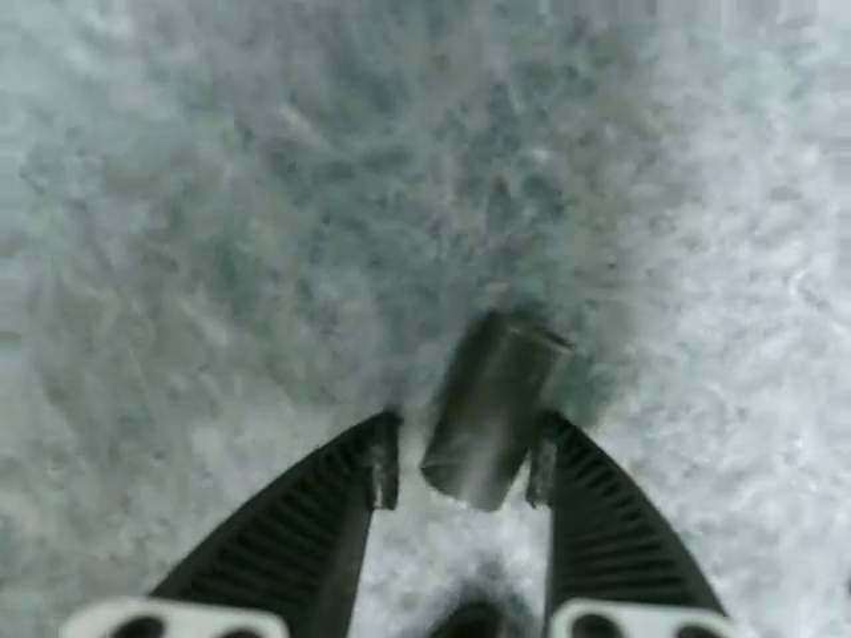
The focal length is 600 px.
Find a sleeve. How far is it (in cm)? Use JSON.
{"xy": [493, 406], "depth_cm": 11.5}
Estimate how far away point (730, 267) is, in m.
0.119
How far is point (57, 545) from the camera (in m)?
0.118
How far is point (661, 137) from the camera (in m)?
0.113
